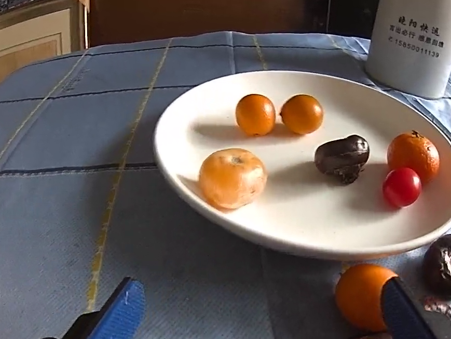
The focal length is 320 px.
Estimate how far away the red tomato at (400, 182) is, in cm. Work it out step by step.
True size ≈ 2.8 cm
Edge pixels: (397, 168), (406, 206)
Apparent size = √((406 - 397)² + (206 - 168)²) = 39 px
Depth = focal length × true size / apparent size = 320 × 2.8 / 39 = 23.0 cm
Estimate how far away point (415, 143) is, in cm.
23.2
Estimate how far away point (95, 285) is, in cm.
17.2
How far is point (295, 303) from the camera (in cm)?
17.6
